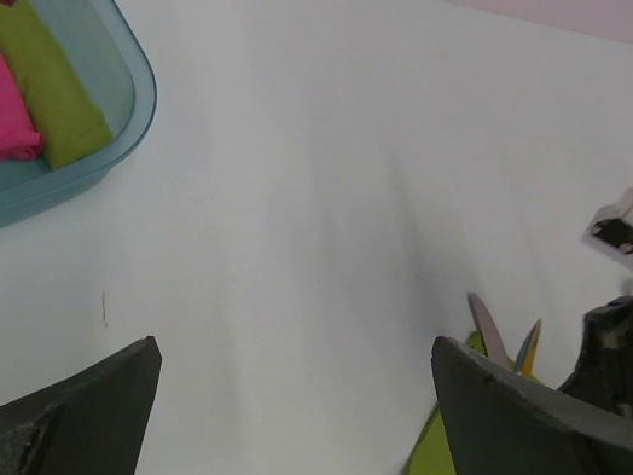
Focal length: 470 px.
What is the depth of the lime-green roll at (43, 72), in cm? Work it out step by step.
Actual span ≈ 4.0 cm
Edge pixels: (17, 84), (68, 61)
Span in the image = √((68 - 17)² + (84 - 61)²) = 56 px
Distance = focal length × actual span / span in the image = 470 × 4.0 / 56 = 33.6 cm
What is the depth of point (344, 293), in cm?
40.1
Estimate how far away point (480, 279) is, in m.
0.457
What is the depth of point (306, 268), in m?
0.396
